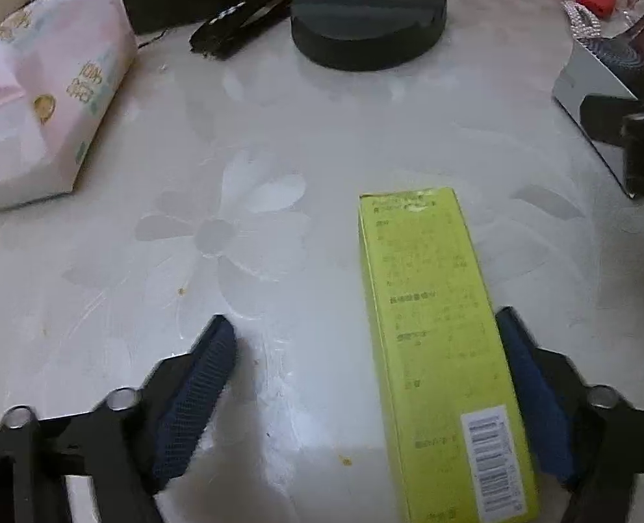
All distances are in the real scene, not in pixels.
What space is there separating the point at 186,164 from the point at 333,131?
0.068 meters

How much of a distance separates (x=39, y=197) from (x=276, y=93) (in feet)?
0.449

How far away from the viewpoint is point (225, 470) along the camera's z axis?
0.340ft

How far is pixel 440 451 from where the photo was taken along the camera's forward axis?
76mm

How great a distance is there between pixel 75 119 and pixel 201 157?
7.5 centimetres

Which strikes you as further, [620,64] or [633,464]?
[620,64]

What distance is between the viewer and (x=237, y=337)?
0.125 metres

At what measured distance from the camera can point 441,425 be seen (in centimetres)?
7.9

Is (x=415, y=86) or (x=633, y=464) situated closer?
(x=633, y=464)

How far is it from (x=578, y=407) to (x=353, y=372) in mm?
65

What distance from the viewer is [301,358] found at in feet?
0.394

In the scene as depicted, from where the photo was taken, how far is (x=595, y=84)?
0.137m

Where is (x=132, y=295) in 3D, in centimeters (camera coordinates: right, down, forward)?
(-7.1, 1.4, 13.7)

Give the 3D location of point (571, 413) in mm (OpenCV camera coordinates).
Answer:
(50, 33, 67)

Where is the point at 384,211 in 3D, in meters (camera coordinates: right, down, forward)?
(0.017, -0.014, 0.110)

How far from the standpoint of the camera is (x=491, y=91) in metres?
0.179

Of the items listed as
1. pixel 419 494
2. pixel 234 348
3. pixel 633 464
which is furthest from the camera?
pixel 234 348

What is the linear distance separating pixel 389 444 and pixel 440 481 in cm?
2.9

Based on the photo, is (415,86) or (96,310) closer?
(96,310)

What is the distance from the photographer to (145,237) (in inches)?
5.91

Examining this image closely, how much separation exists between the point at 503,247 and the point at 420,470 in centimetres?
8.8

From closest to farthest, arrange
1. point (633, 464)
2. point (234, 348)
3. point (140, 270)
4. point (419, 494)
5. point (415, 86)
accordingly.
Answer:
point (633, 464)
point (419, 494)
point (234, 348)
point (140, 270)
point (415, 86)

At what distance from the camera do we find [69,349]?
12.7 cm
